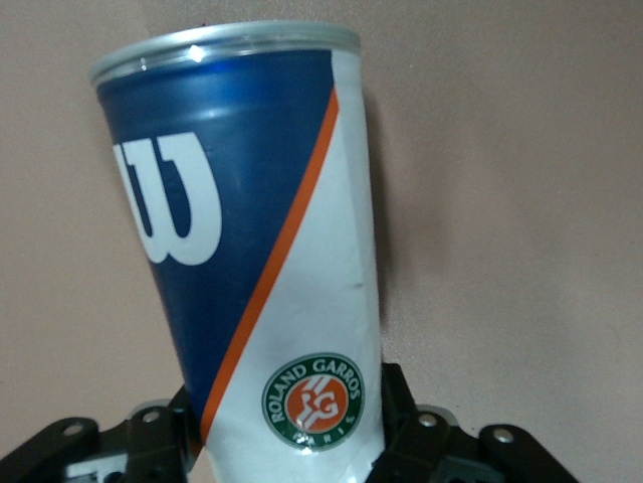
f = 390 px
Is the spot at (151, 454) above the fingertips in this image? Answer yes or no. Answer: No.
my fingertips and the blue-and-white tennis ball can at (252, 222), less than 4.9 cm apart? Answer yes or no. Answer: No.
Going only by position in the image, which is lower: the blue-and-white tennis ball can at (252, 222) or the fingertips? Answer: The fingertips.
